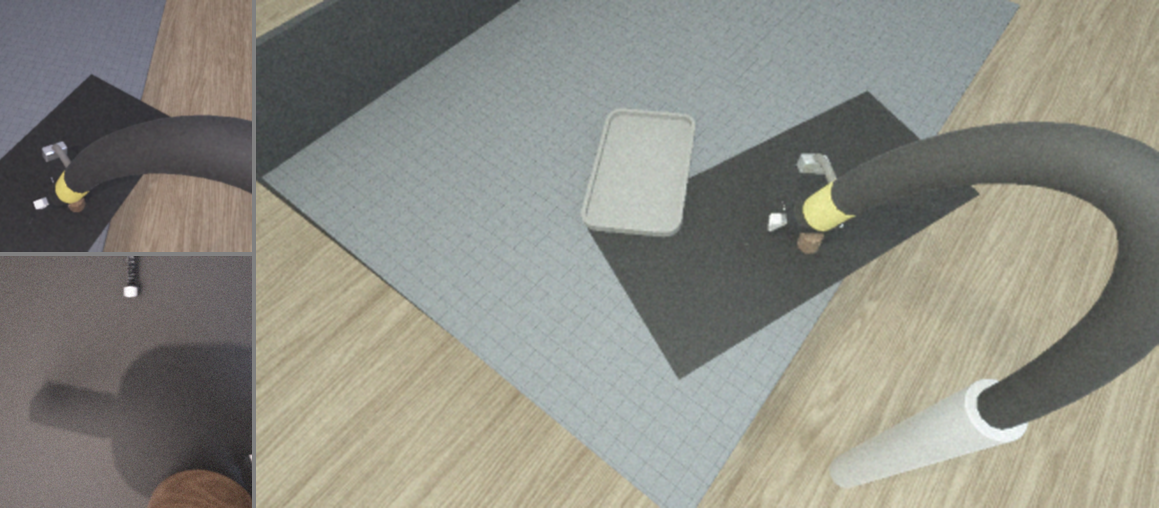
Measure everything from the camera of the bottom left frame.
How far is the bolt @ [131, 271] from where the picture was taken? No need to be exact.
103 mm
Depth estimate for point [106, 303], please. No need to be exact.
111 mm
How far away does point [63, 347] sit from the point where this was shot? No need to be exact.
119 mm
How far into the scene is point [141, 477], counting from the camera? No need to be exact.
124 mm
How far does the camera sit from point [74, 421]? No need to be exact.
126 mm
